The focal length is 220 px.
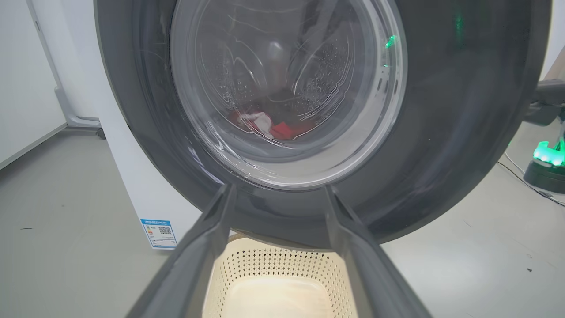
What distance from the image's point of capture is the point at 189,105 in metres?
0.34

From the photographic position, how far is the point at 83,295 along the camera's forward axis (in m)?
0.44

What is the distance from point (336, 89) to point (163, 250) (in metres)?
0.56

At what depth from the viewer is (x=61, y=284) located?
44.8cm

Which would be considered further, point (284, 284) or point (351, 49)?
point (284, 284)

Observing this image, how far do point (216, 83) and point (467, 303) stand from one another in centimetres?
75.5

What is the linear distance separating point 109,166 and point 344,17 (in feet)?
3.09

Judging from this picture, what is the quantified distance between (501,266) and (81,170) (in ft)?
4.76

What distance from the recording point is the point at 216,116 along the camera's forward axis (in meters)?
0.37

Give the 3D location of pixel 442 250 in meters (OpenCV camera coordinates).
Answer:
(0.485, 0.238, 0.636)

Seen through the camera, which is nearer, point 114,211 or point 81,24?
point 81,24

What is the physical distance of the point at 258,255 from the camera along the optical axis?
47.7cm

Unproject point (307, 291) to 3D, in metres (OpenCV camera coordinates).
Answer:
(0.058, 0.279, 0.495)

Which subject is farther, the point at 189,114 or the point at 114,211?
the point at 114,211

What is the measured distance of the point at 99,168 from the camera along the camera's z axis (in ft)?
2.60

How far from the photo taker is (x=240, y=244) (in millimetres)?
448

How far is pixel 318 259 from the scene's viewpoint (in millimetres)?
478

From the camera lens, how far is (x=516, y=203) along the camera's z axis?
0.86 metres

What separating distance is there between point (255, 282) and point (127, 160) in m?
0.37

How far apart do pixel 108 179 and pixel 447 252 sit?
115.5cm

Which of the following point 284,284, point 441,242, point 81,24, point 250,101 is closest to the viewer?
point 81,24

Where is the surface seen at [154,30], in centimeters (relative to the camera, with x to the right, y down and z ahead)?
(-16.0, -17.6, 25.5)

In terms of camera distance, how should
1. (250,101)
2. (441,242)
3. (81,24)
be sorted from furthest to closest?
(441,242) > (250,101) > (81,24)
